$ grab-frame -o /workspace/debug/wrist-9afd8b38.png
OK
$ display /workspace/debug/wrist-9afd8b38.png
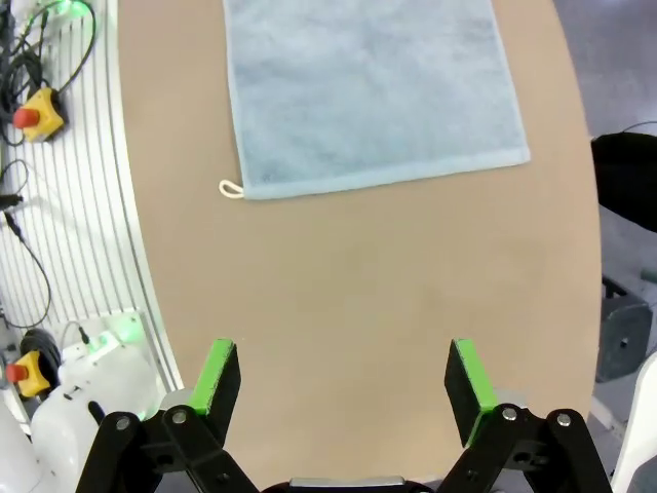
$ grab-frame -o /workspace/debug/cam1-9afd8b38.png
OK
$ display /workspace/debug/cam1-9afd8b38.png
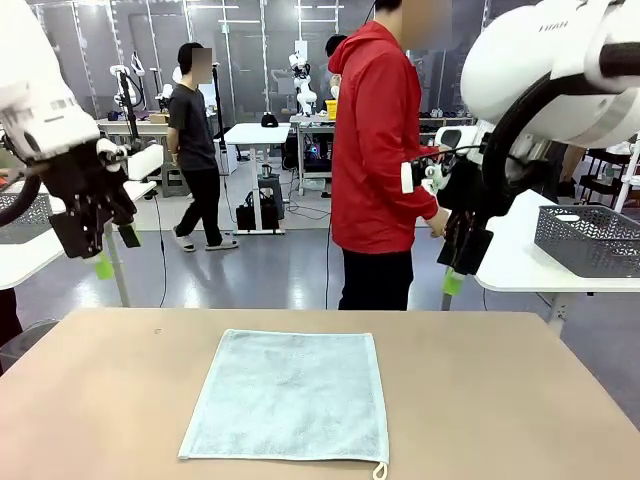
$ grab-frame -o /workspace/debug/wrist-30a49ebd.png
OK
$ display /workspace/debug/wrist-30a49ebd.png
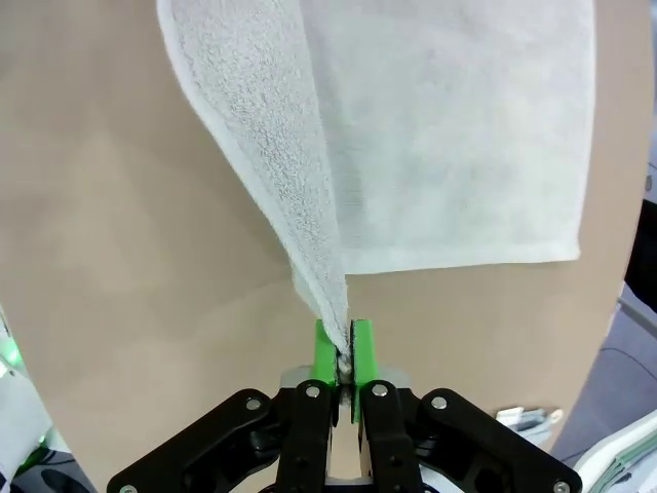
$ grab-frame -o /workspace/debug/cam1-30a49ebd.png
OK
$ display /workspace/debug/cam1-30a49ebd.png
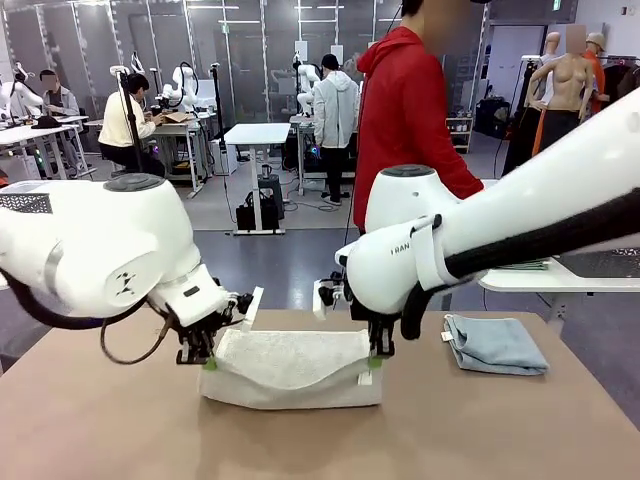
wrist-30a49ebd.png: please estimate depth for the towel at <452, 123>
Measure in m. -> 0.226 metres, roughly.
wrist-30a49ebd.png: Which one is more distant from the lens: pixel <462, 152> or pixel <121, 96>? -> That would be pixel <462, 152>.
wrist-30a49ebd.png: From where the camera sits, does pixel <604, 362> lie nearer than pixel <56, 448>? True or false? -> False
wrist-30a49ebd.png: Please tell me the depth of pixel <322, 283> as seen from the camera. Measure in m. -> 0.132 metres from the camera.
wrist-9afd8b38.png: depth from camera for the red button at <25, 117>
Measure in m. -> Roughly 0.442 metres from the viewpoint.
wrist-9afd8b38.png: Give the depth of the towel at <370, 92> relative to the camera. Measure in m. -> 0.395 metres.
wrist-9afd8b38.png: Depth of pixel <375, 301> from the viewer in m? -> It's roughly 0.434 metres from the lens.
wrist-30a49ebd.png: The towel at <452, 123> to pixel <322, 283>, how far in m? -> My estimate is 0.158 metres.
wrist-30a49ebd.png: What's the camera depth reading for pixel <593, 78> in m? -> Approximately 0.221 metres.
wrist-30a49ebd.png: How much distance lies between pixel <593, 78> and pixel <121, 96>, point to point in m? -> Around 0.346 metres, point to point.
